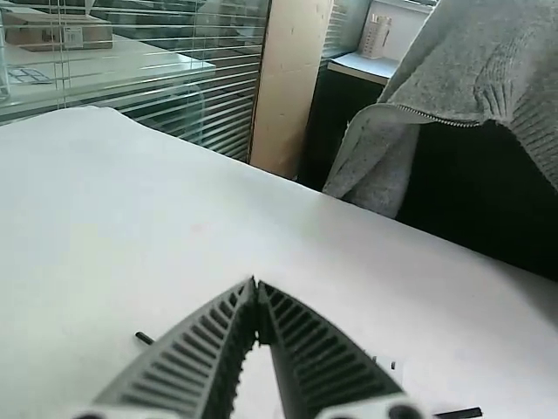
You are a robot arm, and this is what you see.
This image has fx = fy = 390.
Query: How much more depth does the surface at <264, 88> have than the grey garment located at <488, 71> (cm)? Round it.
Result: 79
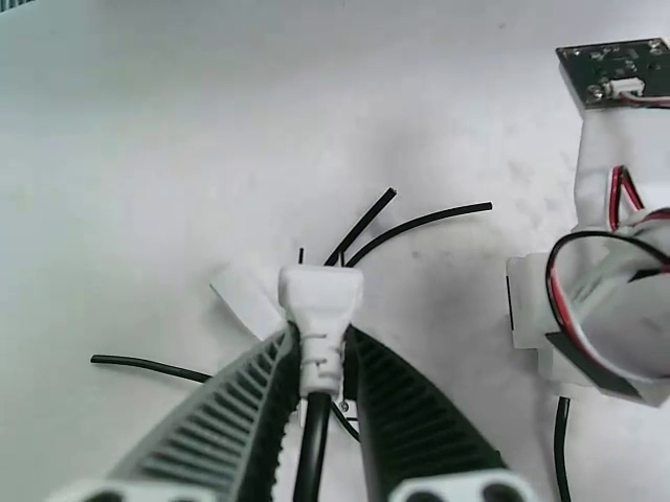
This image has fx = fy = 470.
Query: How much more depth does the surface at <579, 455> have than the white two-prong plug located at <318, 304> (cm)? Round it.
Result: 13
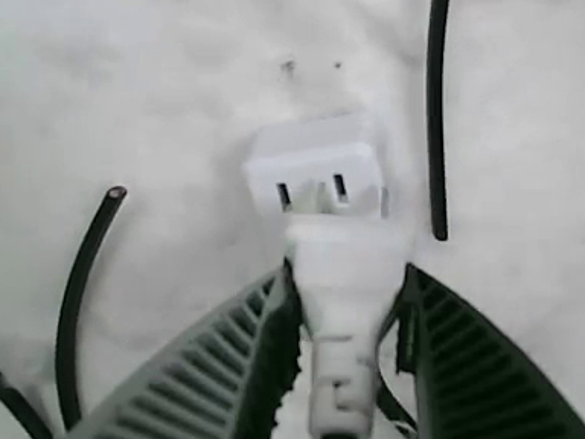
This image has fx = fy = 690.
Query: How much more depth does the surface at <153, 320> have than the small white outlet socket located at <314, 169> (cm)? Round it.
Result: 4
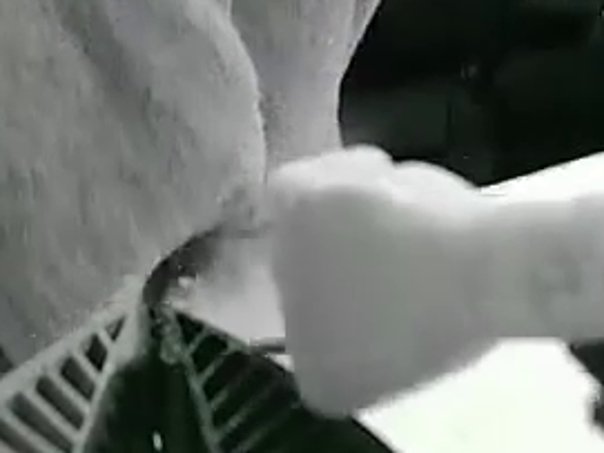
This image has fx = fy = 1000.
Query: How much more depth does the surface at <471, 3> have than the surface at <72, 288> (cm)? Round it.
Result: 181
